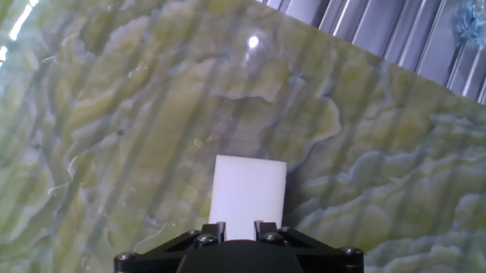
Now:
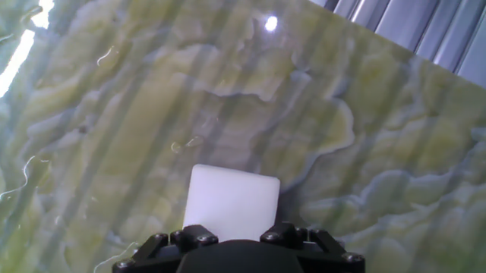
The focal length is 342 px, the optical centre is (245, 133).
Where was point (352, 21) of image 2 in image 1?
[333, 35]
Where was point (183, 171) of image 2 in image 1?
[205, 161]
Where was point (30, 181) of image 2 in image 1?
[75, 178]
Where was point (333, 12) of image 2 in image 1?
[318, 29]
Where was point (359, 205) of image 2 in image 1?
[348, 181]
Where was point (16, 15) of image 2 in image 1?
[58, 39]
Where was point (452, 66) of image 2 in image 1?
[413, 67]
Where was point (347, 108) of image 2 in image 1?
[334, 104]
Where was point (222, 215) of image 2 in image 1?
[243, 193]
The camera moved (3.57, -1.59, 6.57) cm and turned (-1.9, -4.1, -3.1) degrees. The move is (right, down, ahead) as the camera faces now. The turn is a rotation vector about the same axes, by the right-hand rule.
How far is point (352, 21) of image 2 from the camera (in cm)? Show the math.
Same point in image 1: (333, 35)
Lens distortion: small
Without the rotation = (333, 35) rotated by (1.9, 4.1, 3.1) degrees = (366, 26)
Shift in x = 366 - 352 = 14 px
Pixels from centre = 366 - 245 = 121 px
Depth = (focal length * move right - pixels from centre * move ahead) / shift = (342 * 3.57 - 121 * 6.57) / 14 = (1220.94 - 794.97) / 14 = 425.97 / 14 = 30.4 cm
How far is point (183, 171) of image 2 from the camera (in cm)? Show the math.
Same point in image 1: (205, 161)
Lens distortion: small
Without the rotation = (205, 161) rotated by (1.9, 4.1, 3.1) degrees = (229, 148)
Shift in x = 229 - 183 = 46 px
Pixels from centre = 229 - 245 = -16 px
Depth = (focal length * move right - pixels from centre * move ahead) / shift = (342 * 3.57 - (-16) * 6.57) / 46 = (1220.94 - (-105.12)) / 46 = 1326.06 / 46 = 28.8 cm
